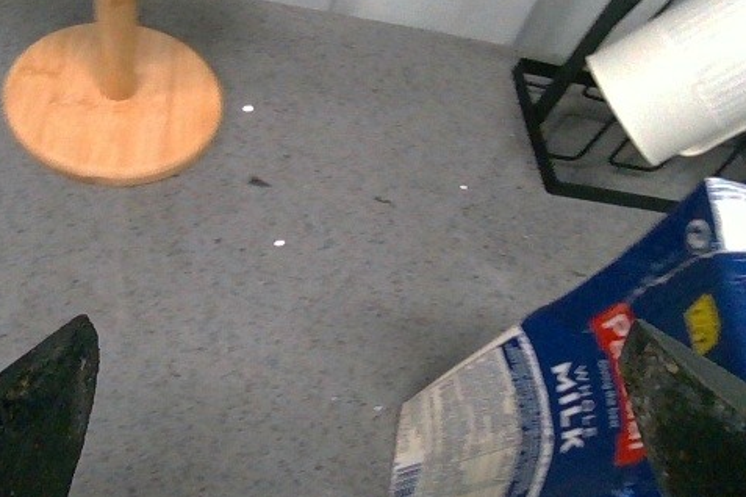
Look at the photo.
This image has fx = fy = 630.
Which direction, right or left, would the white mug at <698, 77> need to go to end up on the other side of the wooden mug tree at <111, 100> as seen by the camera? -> left
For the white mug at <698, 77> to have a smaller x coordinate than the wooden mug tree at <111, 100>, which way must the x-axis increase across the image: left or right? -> left
